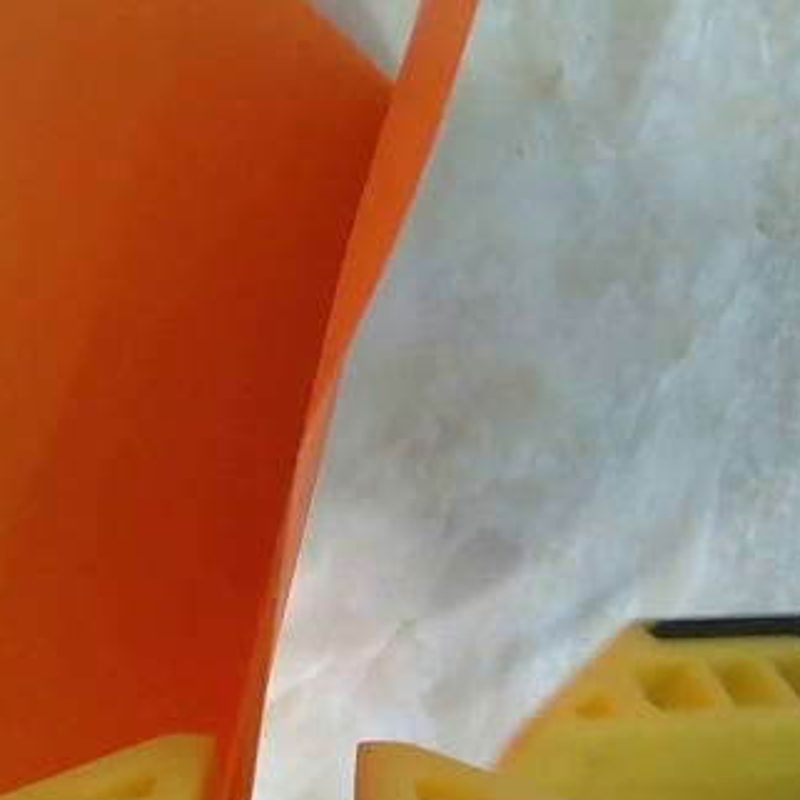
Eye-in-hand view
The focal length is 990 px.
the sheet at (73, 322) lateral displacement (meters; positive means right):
-0.030
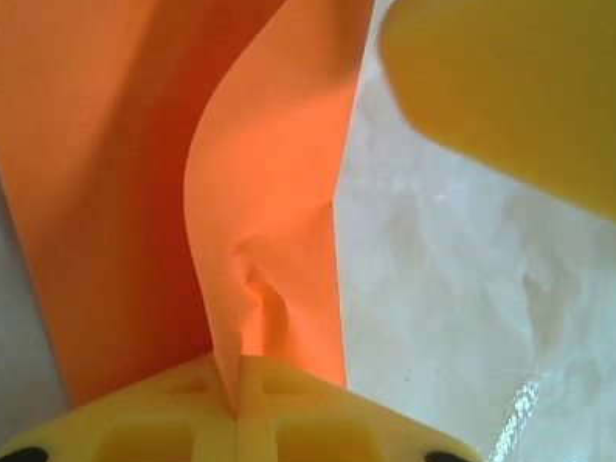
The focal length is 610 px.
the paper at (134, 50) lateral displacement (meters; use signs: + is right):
-0.014
